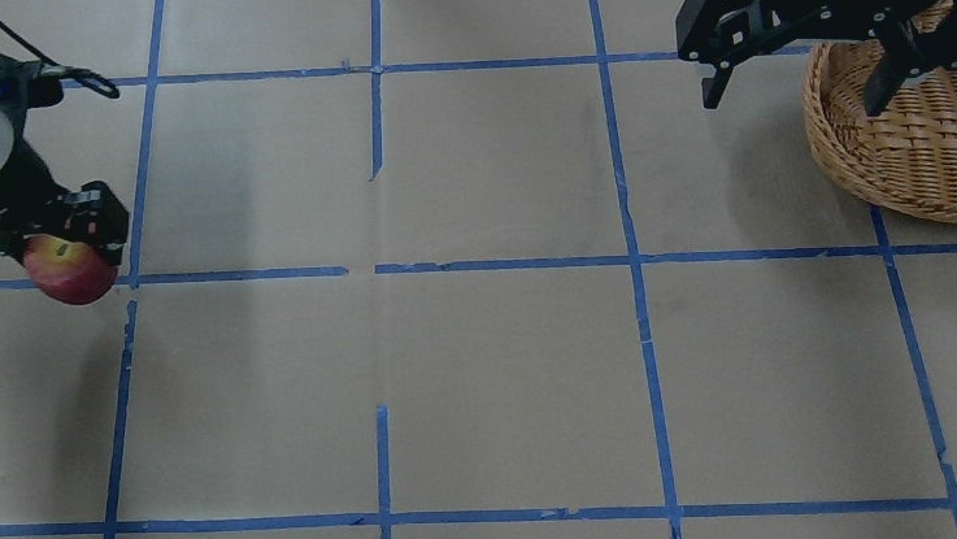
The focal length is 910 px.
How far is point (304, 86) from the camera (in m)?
0.98
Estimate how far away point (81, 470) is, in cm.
82.1
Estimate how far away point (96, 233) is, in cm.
74.8
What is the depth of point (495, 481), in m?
0.79
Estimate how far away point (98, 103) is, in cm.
98.2
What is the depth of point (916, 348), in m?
0.83
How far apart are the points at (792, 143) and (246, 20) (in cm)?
59.6
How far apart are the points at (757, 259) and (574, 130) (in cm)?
22.0
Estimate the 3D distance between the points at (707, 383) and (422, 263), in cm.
28.4
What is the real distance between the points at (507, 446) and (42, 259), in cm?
43.5
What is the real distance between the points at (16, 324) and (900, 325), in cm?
83.0
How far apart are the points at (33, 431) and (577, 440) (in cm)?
49.4
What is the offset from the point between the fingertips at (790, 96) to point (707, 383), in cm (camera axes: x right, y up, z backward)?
5.9, -20.2, -28.3
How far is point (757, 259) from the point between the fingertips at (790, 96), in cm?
35.7
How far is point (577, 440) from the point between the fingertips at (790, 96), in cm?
36.8
